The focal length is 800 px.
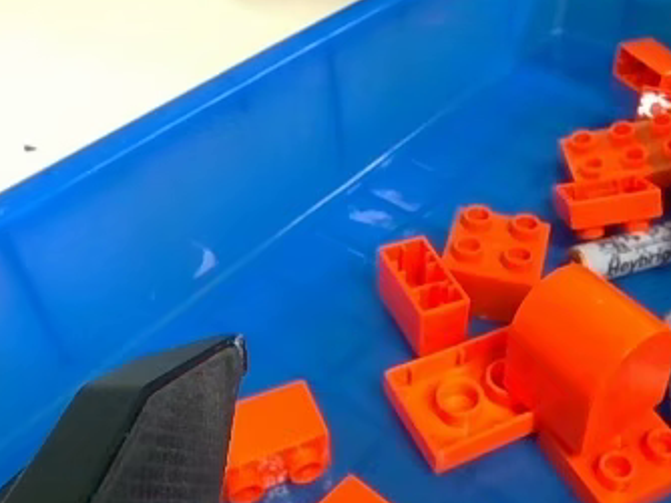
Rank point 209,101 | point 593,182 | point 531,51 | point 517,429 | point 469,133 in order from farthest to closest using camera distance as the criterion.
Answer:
point 531,51
point 469,133
point 593,182
point 209,101
point 517,429

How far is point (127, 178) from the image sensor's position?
215 mm

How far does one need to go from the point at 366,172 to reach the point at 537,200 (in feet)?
0.208

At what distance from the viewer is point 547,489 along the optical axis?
0.194m

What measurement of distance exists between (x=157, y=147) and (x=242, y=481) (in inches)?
3.58

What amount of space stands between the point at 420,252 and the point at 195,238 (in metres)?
0.067

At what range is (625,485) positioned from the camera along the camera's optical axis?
0.596 feet

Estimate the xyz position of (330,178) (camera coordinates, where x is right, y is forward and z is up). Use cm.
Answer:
(-0.1, 28.1, 2.5)

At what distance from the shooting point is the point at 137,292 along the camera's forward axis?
231mm

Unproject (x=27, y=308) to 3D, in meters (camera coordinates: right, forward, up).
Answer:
(-0.075, 0.205, -0.015)

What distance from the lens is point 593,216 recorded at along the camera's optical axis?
0.246 meters

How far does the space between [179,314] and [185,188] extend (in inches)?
1.54

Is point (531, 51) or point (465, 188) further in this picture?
point (531, 51)

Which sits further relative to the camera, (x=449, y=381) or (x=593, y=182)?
(x=593, y=182)

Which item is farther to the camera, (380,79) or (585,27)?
(585,27)

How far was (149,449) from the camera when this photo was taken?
0.075 metres

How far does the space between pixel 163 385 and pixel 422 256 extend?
0.162 meters

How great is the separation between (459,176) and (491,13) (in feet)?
0.267

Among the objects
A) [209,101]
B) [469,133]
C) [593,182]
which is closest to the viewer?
[209,101]

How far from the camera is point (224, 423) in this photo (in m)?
0.094

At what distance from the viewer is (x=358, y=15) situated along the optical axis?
26.6cm

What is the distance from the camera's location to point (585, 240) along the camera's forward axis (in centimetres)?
26.2

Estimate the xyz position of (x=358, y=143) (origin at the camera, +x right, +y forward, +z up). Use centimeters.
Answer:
(0.9, 28.7, 3.8)
